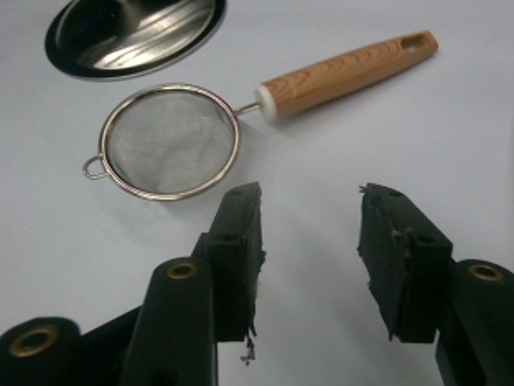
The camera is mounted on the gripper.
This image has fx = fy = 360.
The real-world width of the handle at column 333, row 78 is close to 2 cm.
As far as I can tell, the handle at column 333, row 78 is 20 cm from the camera.
The straight-line distance between the small strainer at column 170, row 132 and the handle at column 333, row 78 is 10 cm.
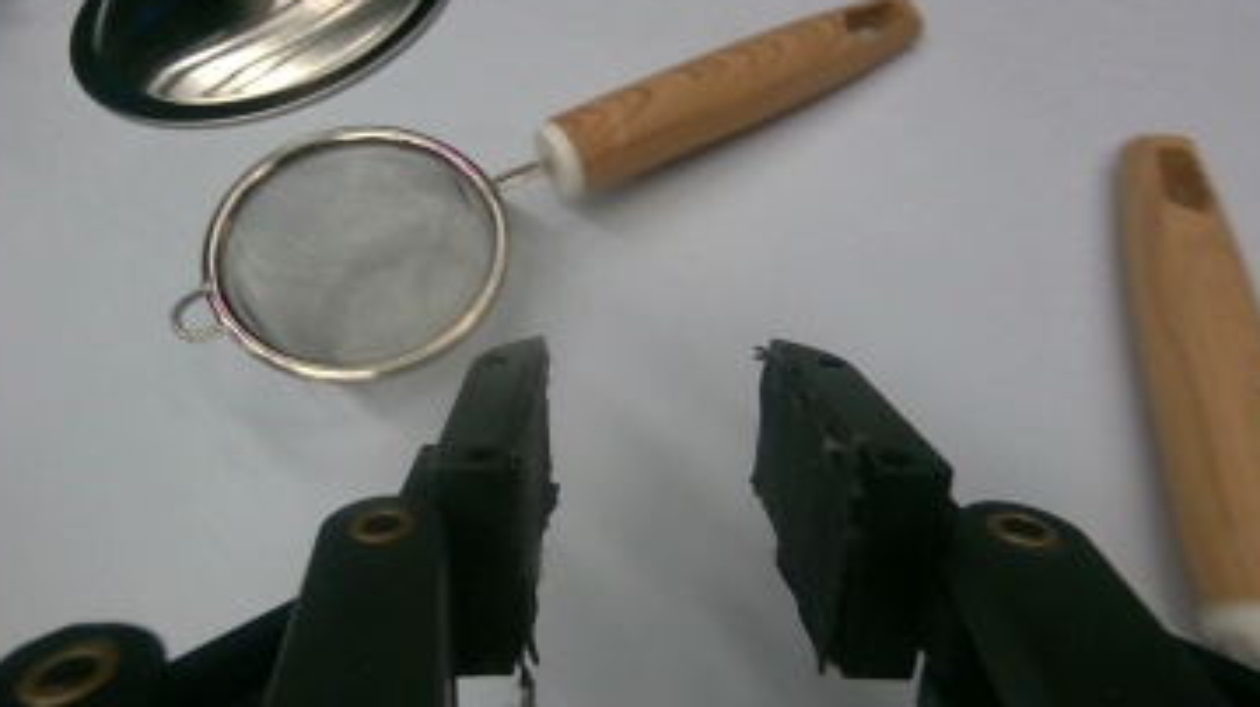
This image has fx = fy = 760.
As far as I can tell, the small strainer at column 355, row 243 is 20 cm from the camera.
The straight-line distance between the handle at column 659, row 117 and the small strainer at column 355, row 243 is 9 cm.
